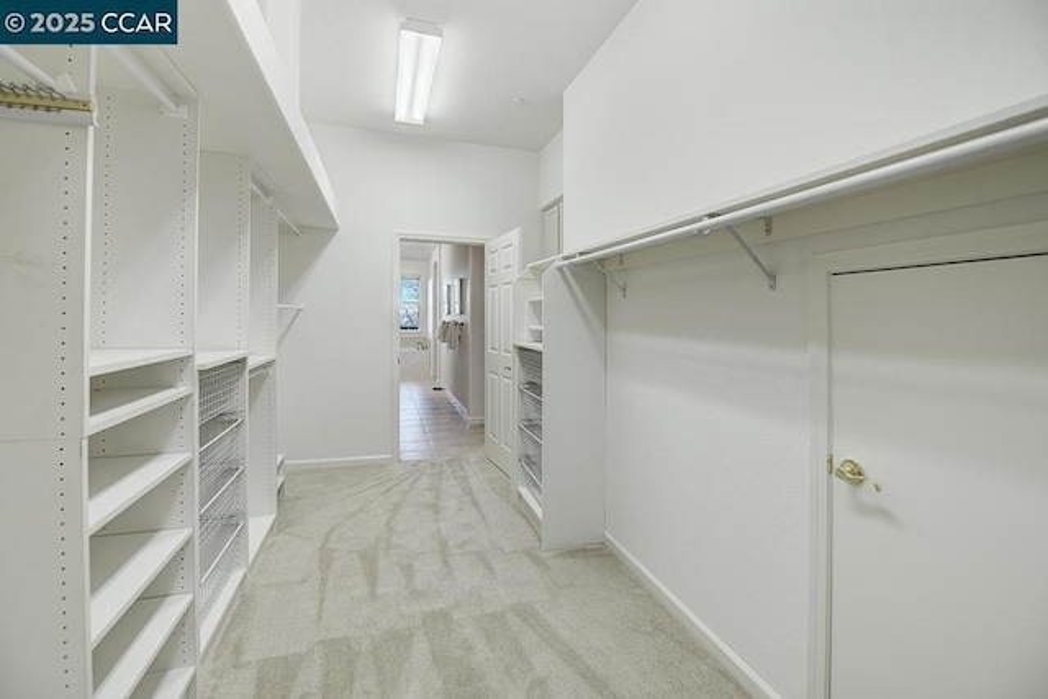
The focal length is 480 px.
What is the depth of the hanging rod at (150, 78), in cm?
140.2
